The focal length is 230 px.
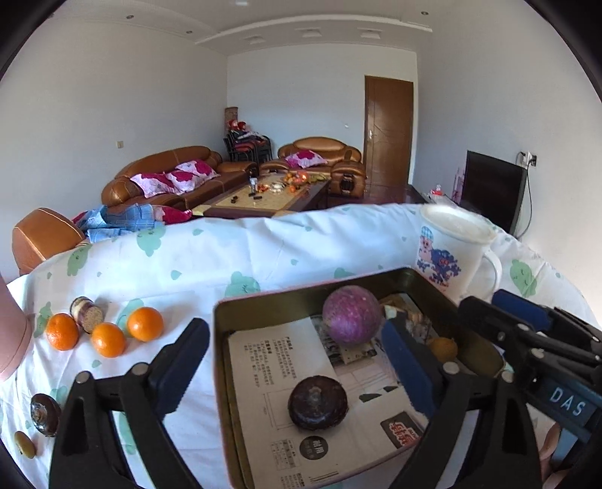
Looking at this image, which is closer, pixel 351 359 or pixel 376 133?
pixel 351 359

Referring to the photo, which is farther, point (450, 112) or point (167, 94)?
point (167, 94)

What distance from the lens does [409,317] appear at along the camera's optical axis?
6.56 inches

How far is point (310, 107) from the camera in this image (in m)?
3.47

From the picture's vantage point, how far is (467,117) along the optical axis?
1574mm

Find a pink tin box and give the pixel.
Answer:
(222,361)

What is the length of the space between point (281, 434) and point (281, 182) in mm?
1986

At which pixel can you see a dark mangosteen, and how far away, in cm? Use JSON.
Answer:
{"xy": [318, 403], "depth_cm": 12.3}

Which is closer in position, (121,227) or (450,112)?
(121,227)

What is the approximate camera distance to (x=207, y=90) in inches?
118.73

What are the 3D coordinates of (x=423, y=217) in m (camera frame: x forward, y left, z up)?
(0.216, -0.137, 0.042)

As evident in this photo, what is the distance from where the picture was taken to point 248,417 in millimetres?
134

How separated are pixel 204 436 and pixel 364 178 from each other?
3266mm

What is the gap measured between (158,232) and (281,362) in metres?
0.22

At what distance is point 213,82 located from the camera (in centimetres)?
309.2

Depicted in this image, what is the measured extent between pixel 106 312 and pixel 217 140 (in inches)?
168.40

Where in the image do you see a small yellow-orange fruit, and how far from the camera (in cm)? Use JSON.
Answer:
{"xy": [444, 348], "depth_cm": 15.2}

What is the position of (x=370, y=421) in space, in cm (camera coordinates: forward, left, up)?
(12.7, -5.4, -11.7)

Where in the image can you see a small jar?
(87,314)

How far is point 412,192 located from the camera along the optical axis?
358.3cm

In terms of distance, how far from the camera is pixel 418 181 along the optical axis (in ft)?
11.11

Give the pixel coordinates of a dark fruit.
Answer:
(45, 414)

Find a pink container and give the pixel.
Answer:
(11,339)
